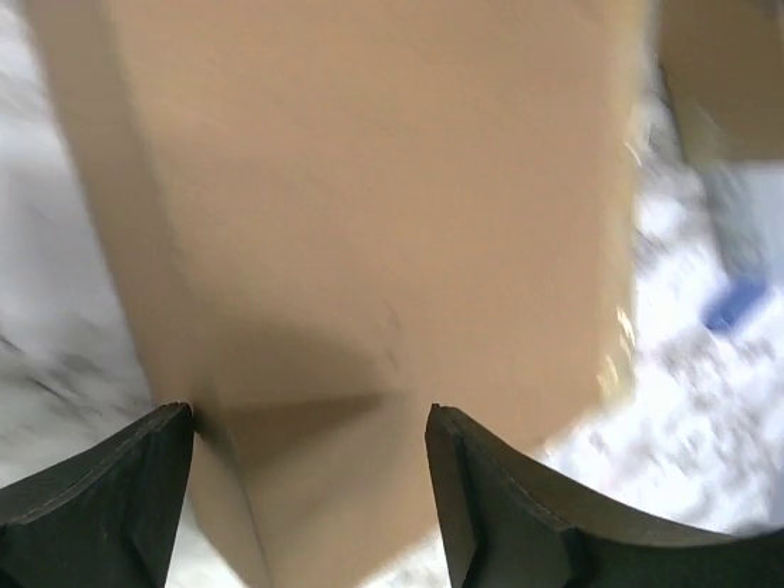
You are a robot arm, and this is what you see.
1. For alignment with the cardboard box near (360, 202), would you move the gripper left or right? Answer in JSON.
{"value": "right"}
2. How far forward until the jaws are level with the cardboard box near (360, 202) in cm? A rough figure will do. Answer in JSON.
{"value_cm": 4}
